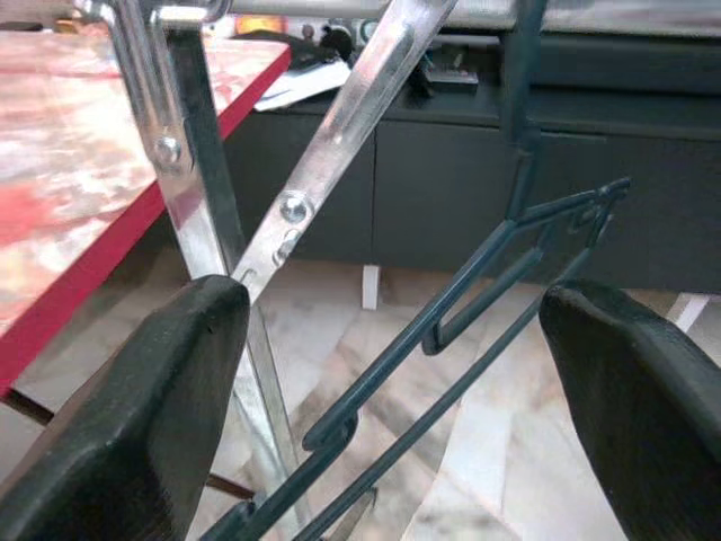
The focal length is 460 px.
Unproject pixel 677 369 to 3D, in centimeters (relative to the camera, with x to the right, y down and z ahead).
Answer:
(4.4, 1.4, 6.4)

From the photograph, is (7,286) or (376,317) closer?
(7,286)

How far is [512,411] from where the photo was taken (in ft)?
3.002

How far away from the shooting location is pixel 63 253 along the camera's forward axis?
0.216 meters

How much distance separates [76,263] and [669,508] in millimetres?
233

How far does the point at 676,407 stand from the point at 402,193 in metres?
0.783

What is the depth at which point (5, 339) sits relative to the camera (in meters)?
0.176

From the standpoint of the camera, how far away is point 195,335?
7.2 centimetres

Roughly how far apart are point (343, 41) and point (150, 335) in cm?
92.7

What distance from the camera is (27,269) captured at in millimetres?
206

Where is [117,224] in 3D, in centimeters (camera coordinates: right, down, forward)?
(-12.9, -2.4, 24.0)

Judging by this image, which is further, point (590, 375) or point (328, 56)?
point (328, 56)

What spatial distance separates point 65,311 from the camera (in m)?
0.206

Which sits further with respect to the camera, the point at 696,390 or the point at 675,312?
the point at 675,312

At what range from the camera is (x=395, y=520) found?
774 mm

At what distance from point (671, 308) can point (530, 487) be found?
1.857 feet

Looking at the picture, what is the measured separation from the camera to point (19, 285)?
0.645ft
